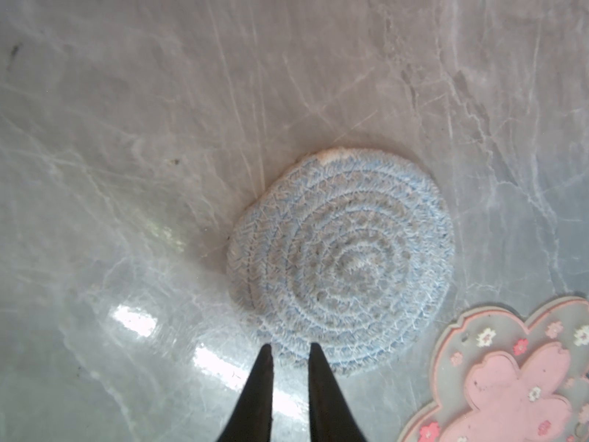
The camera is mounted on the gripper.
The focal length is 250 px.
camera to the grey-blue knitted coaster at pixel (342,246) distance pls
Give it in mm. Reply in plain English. Approximately 116 mm.
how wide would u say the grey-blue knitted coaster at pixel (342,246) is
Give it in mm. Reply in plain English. Something like 108 mm.
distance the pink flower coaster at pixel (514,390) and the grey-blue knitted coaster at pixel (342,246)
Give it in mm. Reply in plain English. Estimated: 151 mm.
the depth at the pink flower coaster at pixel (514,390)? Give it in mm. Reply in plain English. 155 mm.
